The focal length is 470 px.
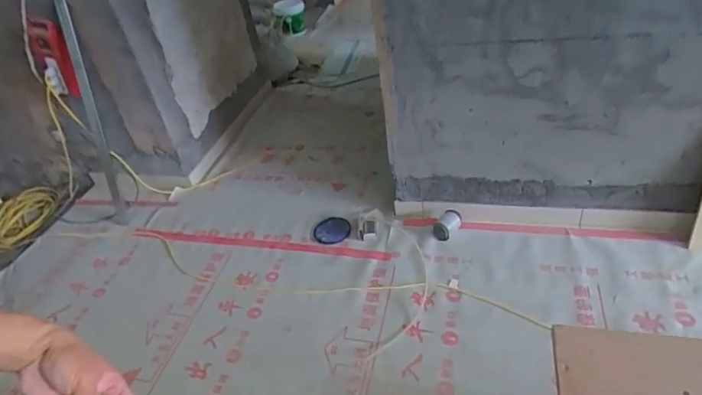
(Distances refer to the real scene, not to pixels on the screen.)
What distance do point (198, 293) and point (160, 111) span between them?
76.9 cm

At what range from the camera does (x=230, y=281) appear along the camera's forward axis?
1.740m

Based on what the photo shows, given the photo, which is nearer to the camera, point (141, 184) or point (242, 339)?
point (242, 339)

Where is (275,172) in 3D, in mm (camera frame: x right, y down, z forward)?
(-354, -117, 2191)

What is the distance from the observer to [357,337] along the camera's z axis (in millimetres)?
1553

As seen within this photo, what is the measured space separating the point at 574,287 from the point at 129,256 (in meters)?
1.655

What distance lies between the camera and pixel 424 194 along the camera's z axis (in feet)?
6.223

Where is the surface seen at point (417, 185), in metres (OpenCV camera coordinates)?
(0.263, -0.047, 1.835)

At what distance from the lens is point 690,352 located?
55.7 cm

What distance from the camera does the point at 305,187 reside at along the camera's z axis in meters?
2.155

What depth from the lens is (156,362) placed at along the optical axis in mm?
1532

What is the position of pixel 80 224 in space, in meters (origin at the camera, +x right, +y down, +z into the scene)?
(-1.195, 0.120, 2.061)

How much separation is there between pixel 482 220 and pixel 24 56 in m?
1.890

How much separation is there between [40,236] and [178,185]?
1.957ft

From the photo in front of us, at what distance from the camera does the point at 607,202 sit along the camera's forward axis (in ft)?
5.773

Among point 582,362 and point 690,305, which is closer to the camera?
point 582,362

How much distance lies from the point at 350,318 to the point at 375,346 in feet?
0.509

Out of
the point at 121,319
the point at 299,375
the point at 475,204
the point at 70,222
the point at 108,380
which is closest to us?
the point at 108,380

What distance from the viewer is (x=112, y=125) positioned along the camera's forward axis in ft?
6.316

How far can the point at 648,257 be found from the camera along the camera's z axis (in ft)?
5.397

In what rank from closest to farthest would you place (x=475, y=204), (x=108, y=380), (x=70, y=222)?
(x=108, y=380) → (x=475, y=204) → (x=70, y=222)

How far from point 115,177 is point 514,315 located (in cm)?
171.8

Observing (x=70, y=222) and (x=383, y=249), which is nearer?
(x=383, y=249)
